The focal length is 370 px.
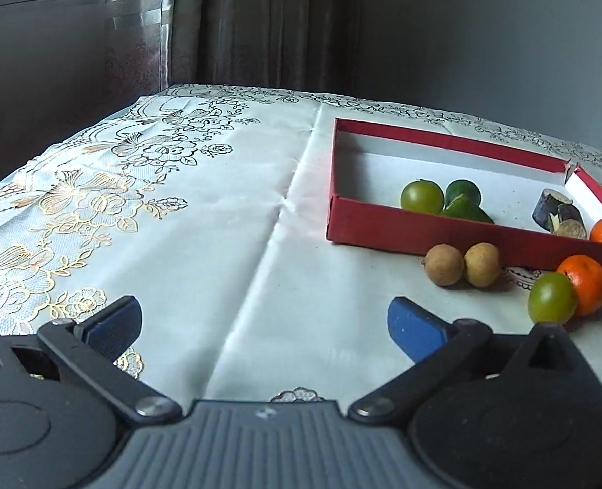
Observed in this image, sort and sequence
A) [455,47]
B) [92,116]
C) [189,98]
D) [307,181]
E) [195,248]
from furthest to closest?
[455,47]
[92,116]
[189,98]
[307,181]
[195,248]

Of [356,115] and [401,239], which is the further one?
[356,115]

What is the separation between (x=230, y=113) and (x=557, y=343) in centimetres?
48.6

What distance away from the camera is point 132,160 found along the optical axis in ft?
1.085

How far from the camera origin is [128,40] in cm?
61.0

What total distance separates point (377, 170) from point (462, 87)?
99.3 centimetres

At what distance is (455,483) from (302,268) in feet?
0.614

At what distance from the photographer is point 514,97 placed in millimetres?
1020

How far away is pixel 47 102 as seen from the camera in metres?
0.592

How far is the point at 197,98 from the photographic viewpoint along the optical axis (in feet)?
1.722

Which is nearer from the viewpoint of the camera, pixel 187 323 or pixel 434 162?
pixel 187 323

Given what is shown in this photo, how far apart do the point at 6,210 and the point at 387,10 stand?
1.290 m

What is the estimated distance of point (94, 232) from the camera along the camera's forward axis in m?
0.234

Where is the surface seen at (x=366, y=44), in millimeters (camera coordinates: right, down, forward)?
(250, -710, 1196)

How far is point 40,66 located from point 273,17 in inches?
22.05

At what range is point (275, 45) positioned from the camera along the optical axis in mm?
844

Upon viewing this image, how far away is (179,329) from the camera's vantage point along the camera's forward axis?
176 millimetres

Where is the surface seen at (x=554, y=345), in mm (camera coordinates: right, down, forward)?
(68, 28, 81)

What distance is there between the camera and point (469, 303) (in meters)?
0.212

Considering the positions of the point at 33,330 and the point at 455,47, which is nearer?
the point at 33,330

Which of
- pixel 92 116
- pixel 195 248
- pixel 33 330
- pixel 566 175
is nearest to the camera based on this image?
pixel 33 330

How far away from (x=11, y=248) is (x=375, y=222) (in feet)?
0.812

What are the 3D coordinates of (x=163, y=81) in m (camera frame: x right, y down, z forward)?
(-0.264, -0.314, 0.641)
